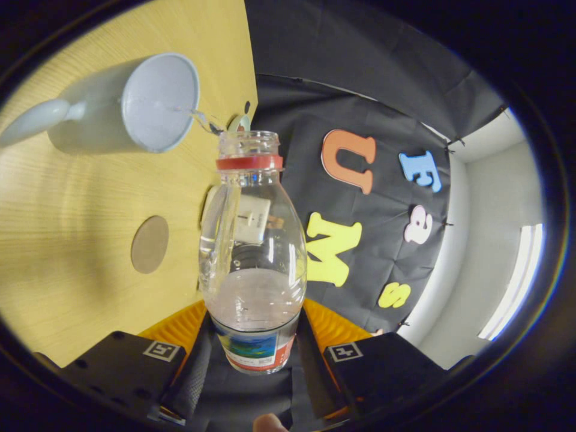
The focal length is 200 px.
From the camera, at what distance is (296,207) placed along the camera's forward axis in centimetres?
86.8

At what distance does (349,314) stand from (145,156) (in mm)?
1221

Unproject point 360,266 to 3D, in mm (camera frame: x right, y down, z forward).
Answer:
(392, 295, 968)

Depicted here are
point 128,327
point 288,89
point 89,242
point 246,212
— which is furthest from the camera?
point 288,89

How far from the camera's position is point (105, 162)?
16.5 cm

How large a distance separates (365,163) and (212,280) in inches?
40.81

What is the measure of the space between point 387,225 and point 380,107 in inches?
32.07

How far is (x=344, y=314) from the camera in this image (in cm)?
96.7

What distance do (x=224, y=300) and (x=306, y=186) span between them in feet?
2.70

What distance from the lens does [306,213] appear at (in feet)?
2.89

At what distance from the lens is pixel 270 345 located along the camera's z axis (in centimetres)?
9.6

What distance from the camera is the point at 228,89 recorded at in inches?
18.72

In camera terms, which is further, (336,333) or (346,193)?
(346,193)

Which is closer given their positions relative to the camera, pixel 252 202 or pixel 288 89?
pixel 252 202

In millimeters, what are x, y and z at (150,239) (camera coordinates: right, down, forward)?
(-261, 51, 309)

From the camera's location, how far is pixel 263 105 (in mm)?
848

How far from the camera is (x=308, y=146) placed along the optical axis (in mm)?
878

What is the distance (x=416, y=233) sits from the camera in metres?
1.06

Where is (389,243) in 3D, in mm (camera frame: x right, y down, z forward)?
(582, 171, 1008)

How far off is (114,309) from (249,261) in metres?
0.33

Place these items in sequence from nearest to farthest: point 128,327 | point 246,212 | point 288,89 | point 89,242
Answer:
point 246,212
point 89,242
point 128,327
point 288,89

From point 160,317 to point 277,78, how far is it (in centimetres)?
129.4
